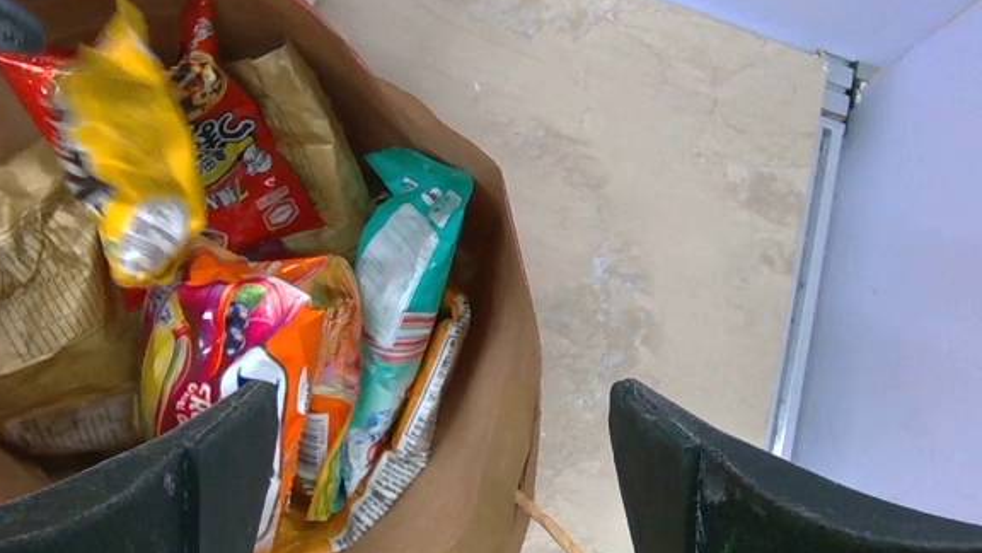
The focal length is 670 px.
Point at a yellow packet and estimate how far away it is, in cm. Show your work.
Location: (132, 154)
Edges: (67, 167), (185, 122)
Size in the image = √((185 − 67)² + (167 − 122)²) = 126 px
Real size ≈ 4.8 cm
Distance = focal length × real size ÷ size in the image = 670 × 4.8 ÷ 126 = 25.5 cm
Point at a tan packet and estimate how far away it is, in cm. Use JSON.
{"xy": [2, 291], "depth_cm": 31.0}
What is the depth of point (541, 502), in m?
0.465
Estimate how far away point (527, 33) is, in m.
0.553
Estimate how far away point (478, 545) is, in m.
0.253
